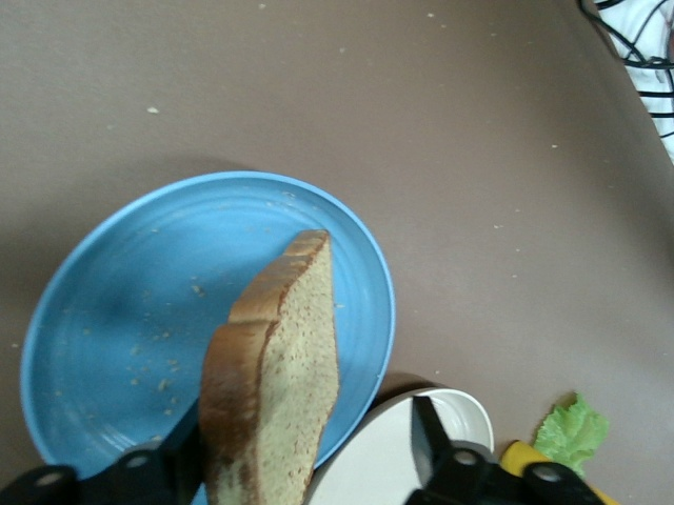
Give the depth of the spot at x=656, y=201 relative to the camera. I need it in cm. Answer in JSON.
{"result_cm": 49.3}
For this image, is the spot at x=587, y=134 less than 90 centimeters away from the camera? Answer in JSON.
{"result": true}
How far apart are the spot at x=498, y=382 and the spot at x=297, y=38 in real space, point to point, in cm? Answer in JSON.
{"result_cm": 35.0}
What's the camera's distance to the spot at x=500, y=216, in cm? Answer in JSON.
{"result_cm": 34.9}
